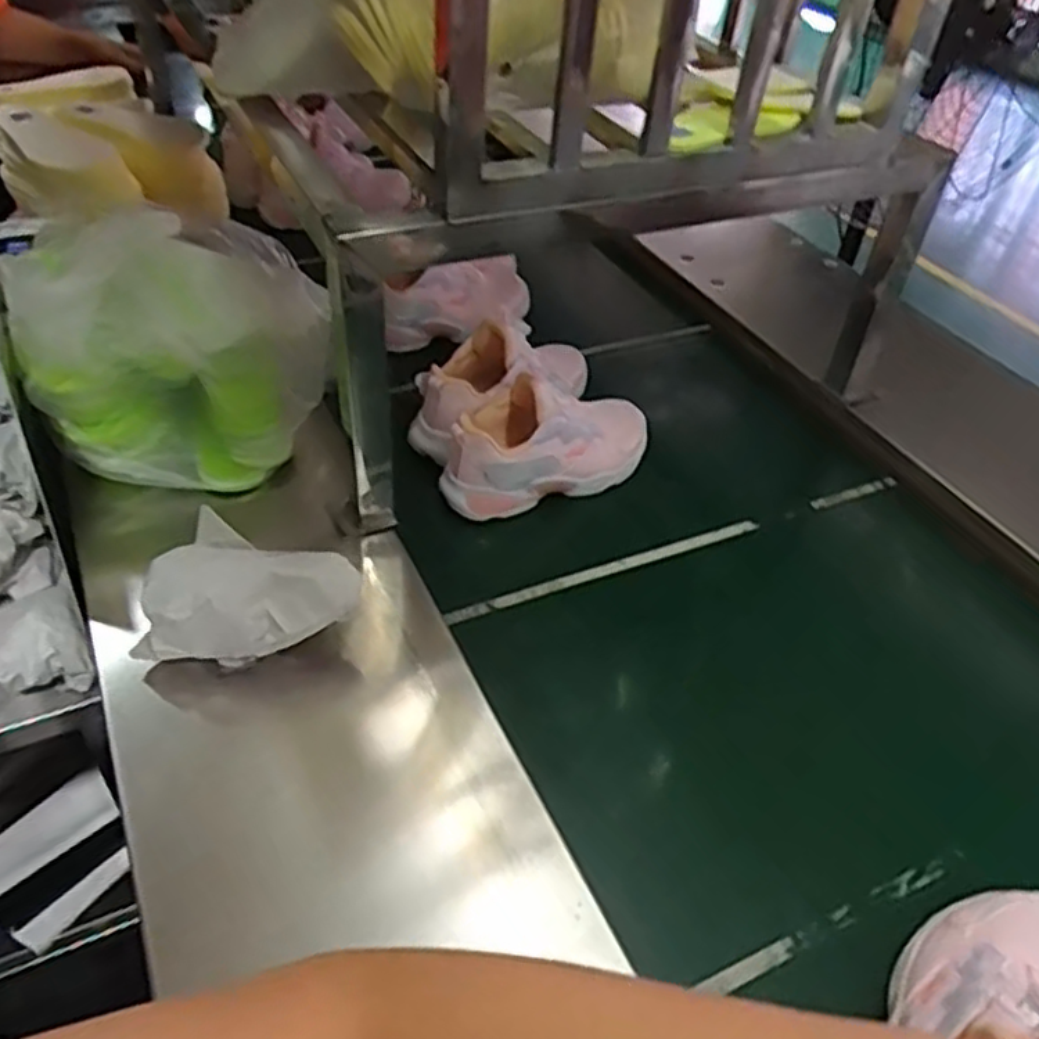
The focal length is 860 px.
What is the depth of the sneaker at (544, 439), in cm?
80.8
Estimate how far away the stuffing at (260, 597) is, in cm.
60.8
